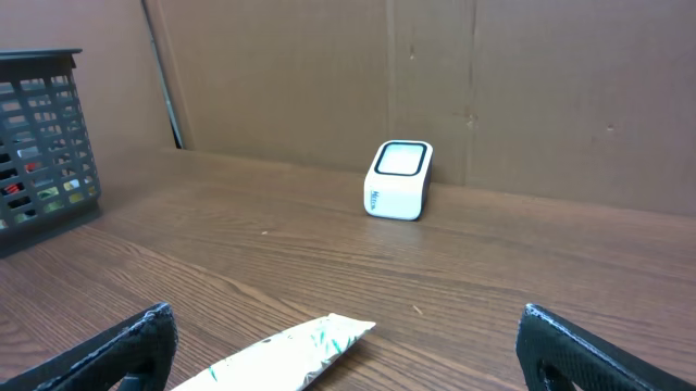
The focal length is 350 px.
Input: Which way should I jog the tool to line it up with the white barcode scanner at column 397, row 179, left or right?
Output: Right.
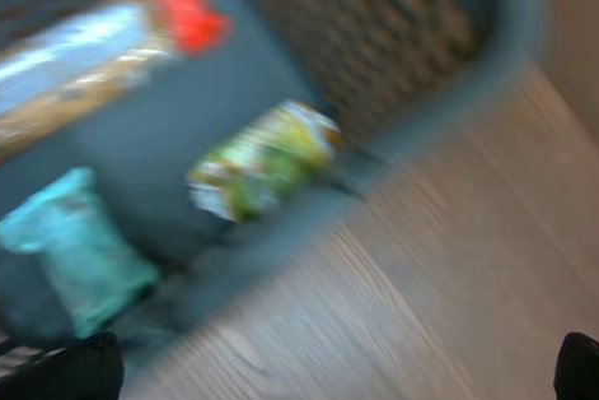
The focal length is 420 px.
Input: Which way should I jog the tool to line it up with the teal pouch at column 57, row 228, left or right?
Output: Left.
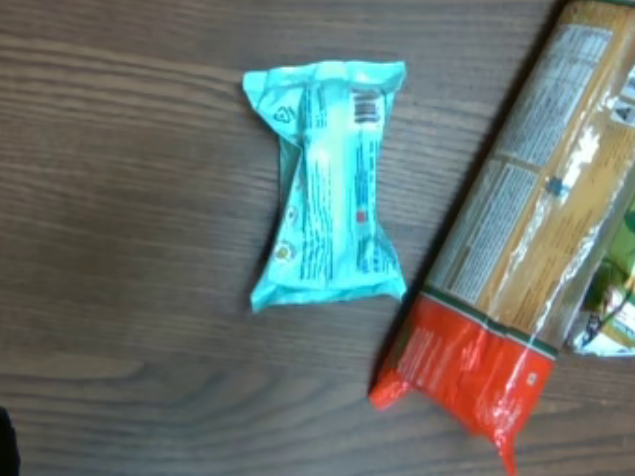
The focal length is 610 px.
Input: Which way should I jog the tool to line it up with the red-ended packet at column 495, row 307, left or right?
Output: Right.
